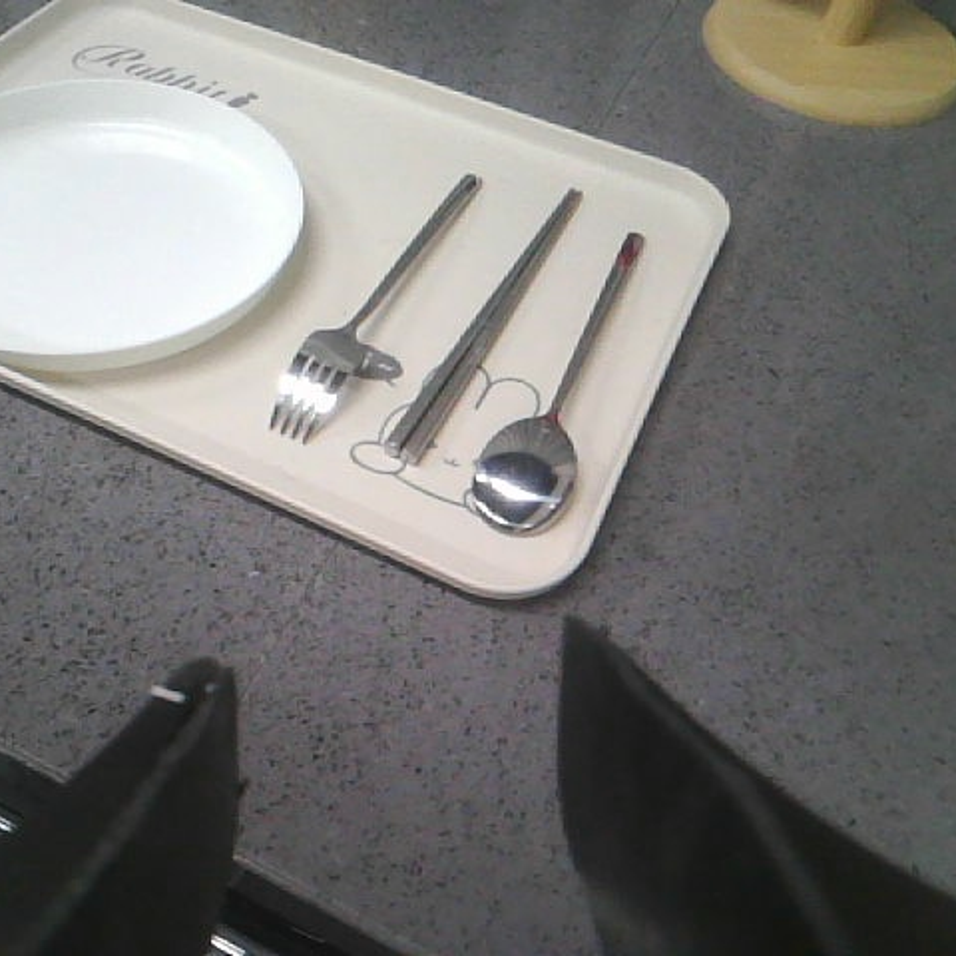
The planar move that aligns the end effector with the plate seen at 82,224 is 140 mm to the left and 13 mm up.
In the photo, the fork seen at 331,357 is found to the left of the gripper.
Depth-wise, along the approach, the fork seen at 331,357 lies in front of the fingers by 280 mm.
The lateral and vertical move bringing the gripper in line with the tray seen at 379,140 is 9 mm to the left and 45 mm up.
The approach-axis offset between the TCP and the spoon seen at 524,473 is 239 mm.
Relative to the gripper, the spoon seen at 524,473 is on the right.
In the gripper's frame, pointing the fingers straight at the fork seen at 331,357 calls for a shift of 26 mm to the left and 30 mm down.
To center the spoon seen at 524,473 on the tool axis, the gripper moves 47 mm to the right and 62 mm down.
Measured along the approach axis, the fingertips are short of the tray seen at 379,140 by 421 mm.
